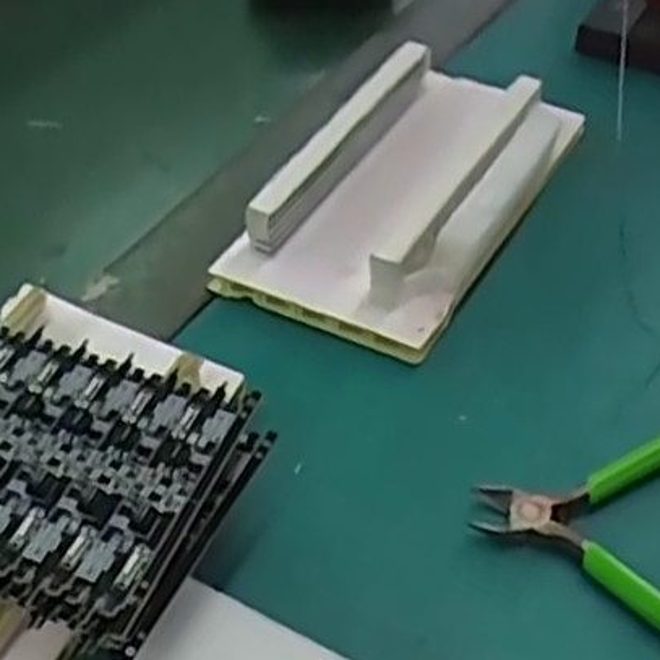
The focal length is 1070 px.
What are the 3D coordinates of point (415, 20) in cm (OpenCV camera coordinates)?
(5.9, -21.3, 72.5)

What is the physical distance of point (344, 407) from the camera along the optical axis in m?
0.382

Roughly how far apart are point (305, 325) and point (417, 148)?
4.26 inches

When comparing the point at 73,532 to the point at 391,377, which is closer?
the point at 73,532

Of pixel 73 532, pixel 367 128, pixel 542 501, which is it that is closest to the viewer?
pixel 73 532

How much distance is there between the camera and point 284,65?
0.584 metres

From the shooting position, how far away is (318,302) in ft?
1.328

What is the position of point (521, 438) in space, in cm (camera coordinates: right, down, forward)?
(6.7, 3.8, 37.4)

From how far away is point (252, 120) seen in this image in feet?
1.751

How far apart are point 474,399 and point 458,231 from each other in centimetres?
6.3

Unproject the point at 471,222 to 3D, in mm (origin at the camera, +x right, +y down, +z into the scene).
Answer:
(53, -40, 397)

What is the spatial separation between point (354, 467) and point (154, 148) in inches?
9.01

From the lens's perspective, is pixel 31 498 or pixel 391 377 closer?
pixel 31 498

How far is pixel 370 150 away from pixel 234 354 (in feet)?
0.396

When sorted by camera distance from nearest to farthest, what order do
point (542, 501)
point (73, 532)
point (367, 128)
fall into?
point (73, 532) → point (542, 501) → point (367, 128)

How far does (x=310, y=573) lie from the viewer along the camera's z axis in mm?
331

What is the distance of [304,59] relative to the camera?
1.917ft

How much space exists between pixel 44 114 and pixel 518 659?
367 millimetres

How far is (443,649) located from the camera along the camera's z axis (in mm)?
316

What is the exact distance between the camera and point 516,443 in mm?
372

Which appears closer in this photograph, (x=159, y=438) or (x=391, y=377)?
(x=159, y=438)

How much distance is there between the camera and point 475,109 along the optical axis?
48.0 cm
